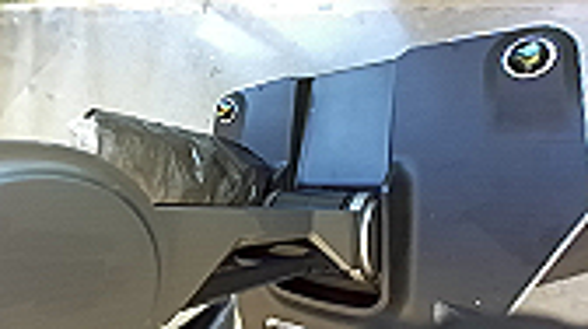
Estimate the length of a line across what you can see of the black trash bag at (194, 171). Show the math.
Real span ≈ 24.3 cm
Edge pixels: (99, 149), (263, 187)
Span in the image = sqrt((263 - 99)^2 + (187 - 149)^2) = 168 px
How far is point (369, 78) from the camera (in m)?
0.540
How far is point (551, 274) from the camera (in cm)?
37.0
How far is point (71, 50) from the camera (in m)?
1.788
